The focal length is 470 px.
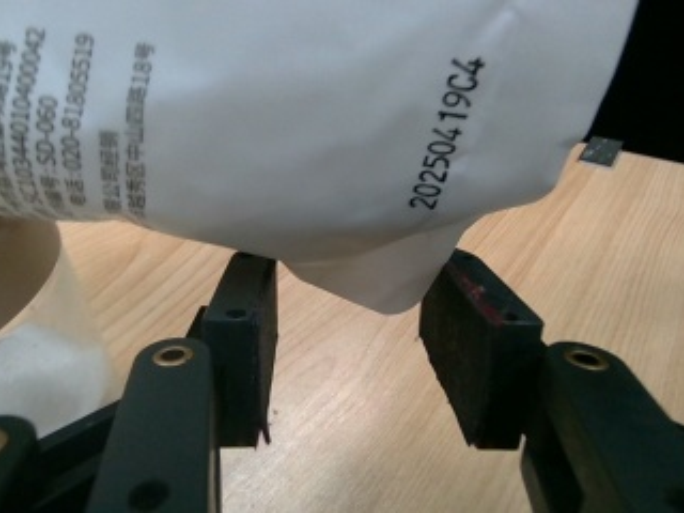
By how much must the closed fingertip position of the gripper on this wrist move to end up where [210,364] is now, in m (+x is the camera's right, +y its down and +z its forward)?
(-0.020, 0.008, -0.048)

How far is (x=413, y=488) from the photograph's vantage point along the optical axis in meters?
0.143

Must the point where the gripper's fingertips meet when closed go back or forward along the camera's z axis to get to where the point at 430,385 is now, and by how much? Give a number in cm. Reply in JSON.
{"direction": "forward", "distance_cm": 6.1}

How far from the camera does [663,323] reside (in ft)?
0.678

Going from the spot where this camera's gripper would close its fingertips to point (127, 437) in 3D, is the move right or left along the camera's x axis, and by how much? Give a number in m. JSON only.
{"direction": "left", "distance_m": 0.025}

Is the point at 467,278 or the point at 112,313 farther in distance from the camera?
the point at 112,313

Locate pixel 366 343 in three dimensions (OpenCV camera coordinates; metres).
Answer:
(0.010, 0.035, 0.190)

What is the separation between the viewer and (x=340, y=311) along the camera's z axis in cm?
20.4

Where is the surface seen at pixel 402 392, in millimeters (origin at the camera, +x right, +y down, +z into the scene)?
(22, 50, 171)

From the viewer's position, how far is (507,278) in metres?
0.227

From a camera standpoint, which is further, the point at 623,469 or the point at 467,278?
the point at 467,278

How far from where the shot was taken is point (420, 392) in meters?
0.172

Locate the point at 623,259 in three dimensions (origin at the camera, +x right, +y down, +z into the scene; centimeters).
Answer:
(14.0, 0.2, 24.3)

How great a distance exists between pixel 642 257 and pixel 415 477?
176 millimetres

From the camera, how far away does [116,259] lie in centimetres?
22.9

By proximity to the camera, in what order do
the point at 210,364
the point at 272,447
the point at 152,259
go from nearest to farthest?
1. the point at 210,364
2. the point at 272,447
3. the point at 152,259

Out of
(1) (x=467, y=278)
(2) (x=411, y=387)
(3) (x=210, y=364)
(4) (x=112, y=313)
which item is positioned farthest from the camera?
(4) (x=112, y=313)

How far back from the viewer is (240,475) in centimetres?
14.3

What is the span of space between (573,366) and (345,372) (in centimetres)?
11.8

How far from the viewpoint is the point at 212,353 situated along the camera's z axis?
0.228 ft

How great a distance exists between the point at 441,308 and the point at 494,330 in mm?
20

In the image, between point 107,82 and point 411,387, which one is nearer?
point 107,82

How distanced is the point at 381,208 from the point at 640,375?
169 millimetres

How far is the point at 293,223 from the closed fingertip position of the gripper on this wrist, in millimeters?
53

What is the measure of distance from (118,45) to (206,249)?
18.6cm

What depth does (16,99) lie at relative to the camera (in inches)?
2.34

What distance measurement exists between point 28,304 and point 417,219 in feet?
0.272
